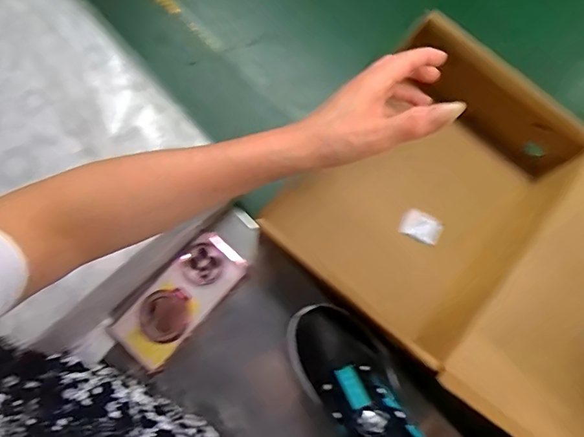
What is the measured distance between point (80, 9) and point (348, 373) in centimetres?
53.2

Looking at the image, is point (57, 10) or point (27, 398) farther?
point (57, 10)

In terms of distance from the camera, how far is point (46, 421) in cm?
25.5

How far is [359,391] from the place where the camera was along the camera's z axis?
473mm

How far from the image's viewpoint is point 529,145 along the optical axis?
61.2cm

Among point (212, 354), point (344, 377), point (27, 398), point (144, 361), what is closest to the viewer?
point (27, 398)

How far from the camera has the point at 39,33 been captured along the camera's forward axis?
597 millimetres

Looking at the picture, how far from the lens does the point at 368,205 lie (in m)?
0.66

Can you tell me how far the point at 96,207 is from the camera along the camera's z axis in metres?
0.35

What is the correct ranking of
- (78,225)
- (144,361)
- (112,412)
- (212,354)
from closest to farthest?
(112,412), (78,225), (144,361), (212,354)

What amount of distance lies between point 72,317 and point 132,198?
233mm

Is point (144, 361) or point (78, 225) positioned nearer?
point (78, 225)

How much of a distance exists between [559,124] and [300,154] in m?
0.39

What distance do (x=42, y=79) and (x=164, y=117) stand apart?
0.16 meters

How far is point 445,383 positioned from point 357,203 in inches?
10.77

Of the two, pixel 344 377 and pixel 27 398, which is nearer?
pixel 27 398

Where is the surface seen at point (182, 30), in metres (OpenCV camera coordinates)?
(-0.153, -0.263, 0.677)

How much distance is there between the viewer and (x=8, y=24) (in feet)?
2.02

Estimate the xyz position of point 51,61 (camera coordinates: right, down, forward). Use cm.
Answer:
(-29.0, -18.9, 58.7)

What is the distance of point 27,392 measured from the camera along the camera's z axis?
26.0 centimetres

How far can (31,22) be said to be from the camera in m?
0.61

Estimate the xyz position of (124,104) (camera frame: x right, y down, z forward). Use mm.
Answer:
(-194, -132, 564)

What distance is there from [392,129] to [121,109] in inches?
14.04
